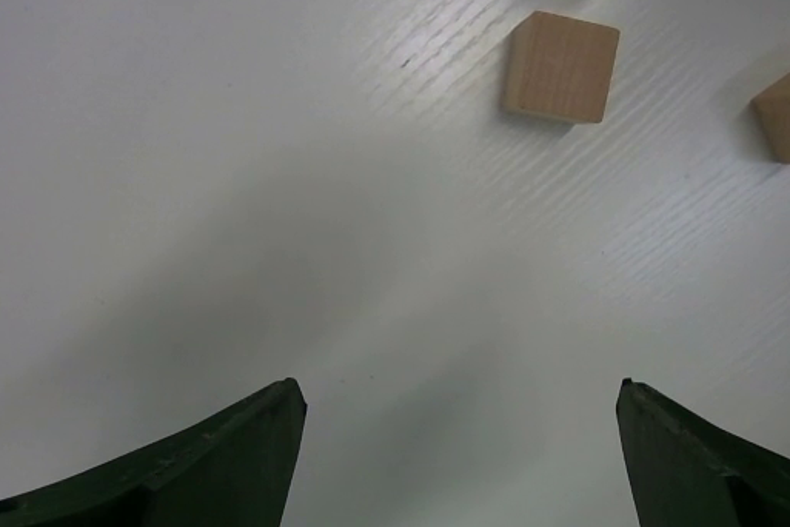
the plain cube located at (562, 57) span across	3.4 centimeters
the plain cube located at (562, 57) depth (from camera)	19.5 centimeters
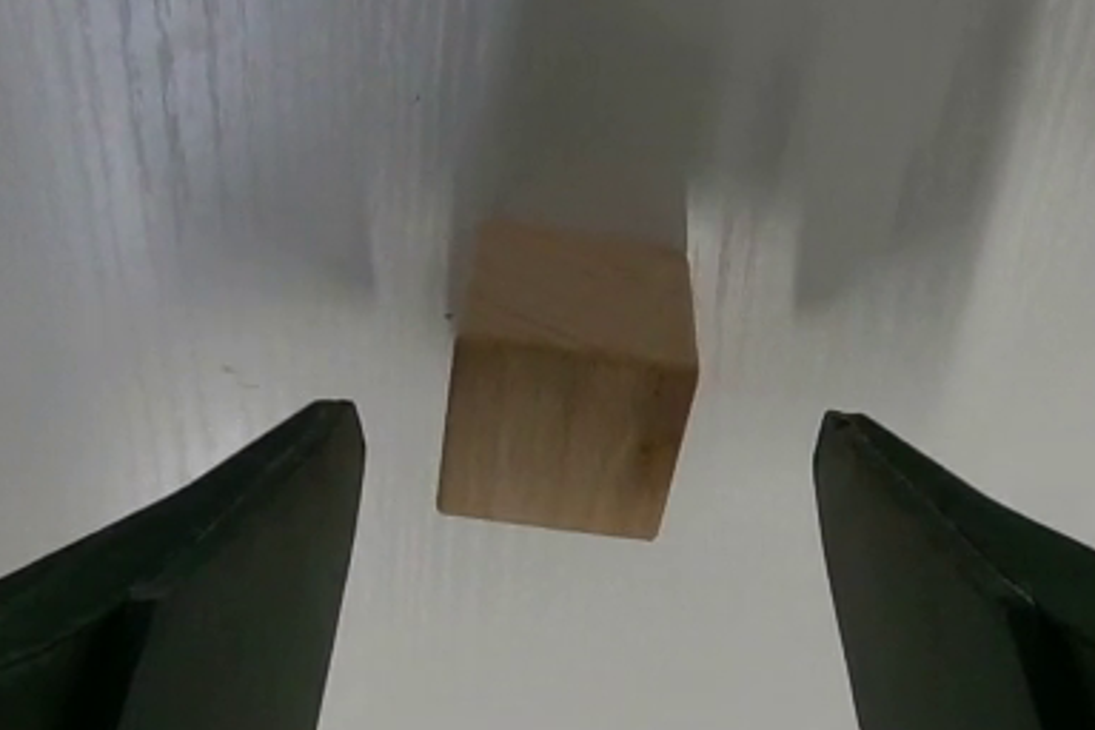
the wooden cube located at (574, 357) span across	2.9 centimeters
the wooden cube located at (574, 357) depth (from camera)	13.5 centimeters
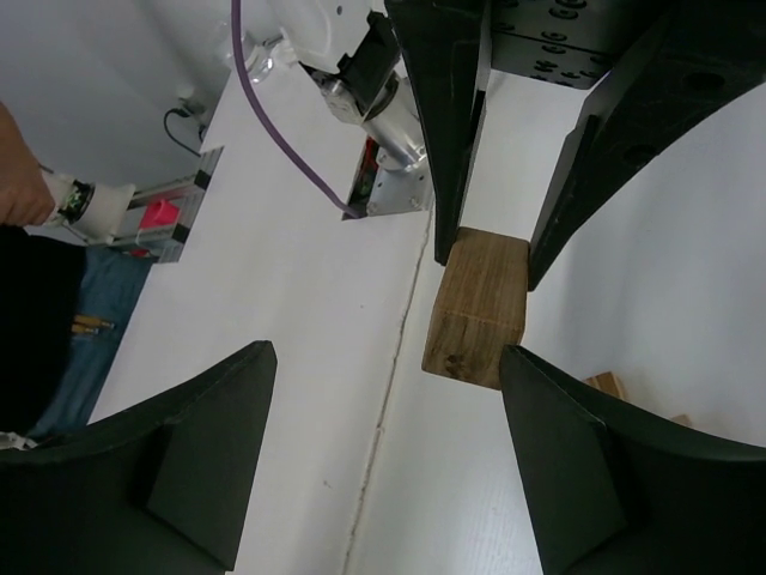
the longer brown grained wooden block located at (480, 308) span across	2.8 centimeters
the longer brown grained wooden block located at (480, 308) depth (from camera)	15.1 centimeters
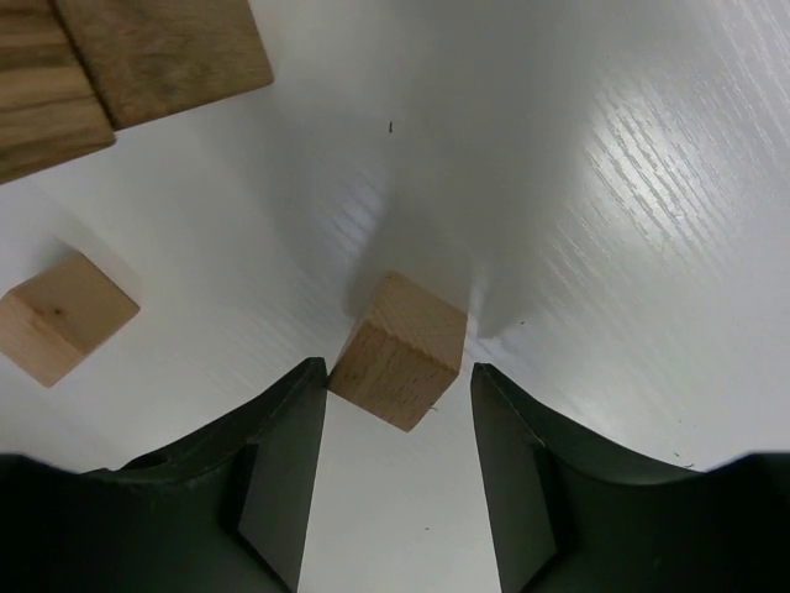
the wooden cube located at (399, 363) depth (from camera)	13.1 centimeters
